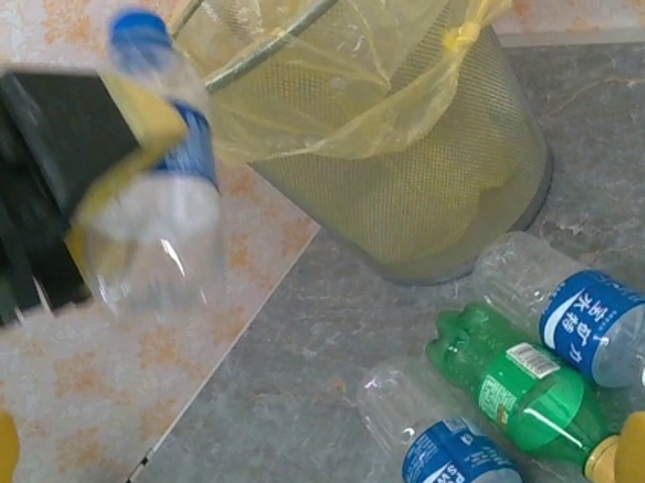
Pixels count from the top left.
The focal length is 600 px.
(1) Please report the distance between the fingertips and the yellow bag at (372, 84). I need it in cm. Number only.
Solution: 29.4
